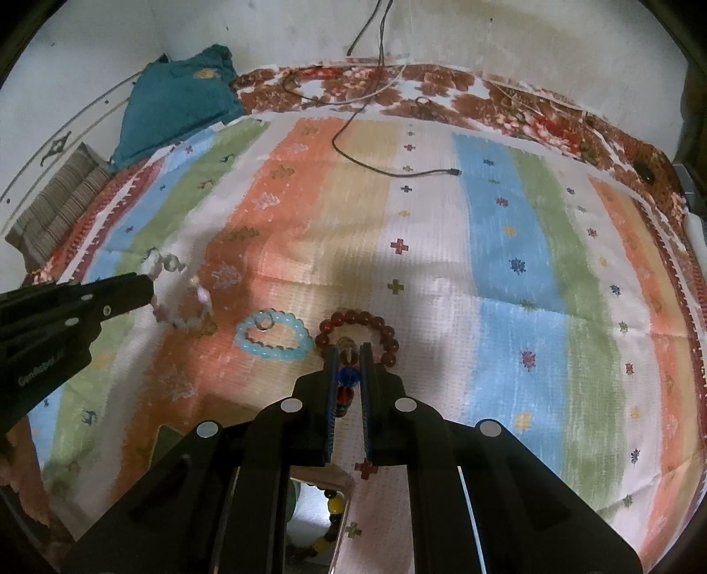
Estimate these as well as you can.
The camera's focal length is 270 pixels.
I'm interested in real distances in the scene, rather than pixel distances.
The distance from the spot at x=534, y=328 to the spot at x=507, y=288 is 5.2 cm.
Of the spot at x=580, y=263 and the spot at x=163, y=170, the one with the larger depth is the spot at x=163, y=170.
The spot at x=364, y=112 has a depth from the camera of 50.3 cm.
Between the spot at x=534, y=328 and the spot at x=357, y=136, the more distant from the lens is the spot at x=357, y=136.
